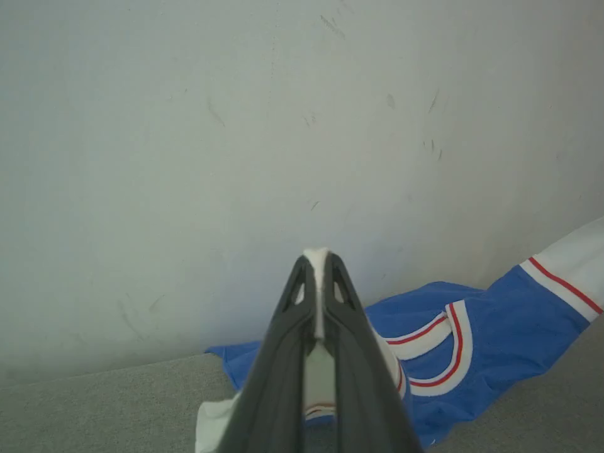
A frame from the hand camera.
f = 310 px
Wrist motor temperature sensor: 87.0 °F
distance from camera to the wall at pixel (180,125)? (in meters) Number only.
=> 0.308
Length of the straight line joining the wall at pixel (180,125) and the spot at pixel (167,136)? (in meters) Number only.
=> 0.017
the spot at pixel (467,34) vs the spot at pixel (538,201), which is further away
=> spot at pixel (538,201)
Please estimate how far the spot at pixel (46,68) lies from the spot at pixel (37,180). (in meters) Number only.
=> 0.101
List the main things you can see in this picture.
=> Gripper fingers, fabric, pale wall, grey surface
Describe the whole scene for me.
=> A dark gripper points forward from the bottom of the view, over a piece of blue and white fabric with red stripes. The fabric lies crumpled on a grey surface. Behind it is a pale wall with several scuff marks.
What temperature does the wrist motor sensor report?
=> 87.0 °F
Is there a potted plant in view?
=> No, there is no potted plant in view.
